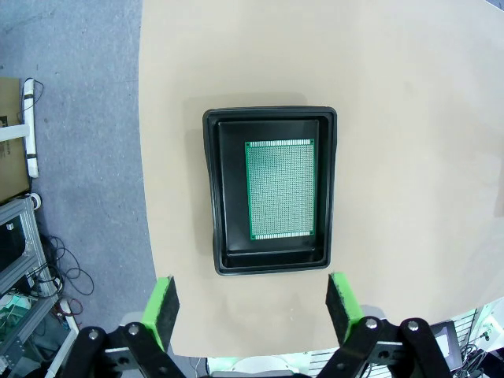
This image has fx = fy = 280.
What's bigger in reality, the green board at (280,165) or the black tray at (228,127)?
The black tray
i want the green board at (280,165) where the black tray at (228,127) is. how far left/right, up/down and forward/back in camera terms? Report lengths in m. No need to be exact.
0.06 m left, 0.04 m up, 0.02 m back
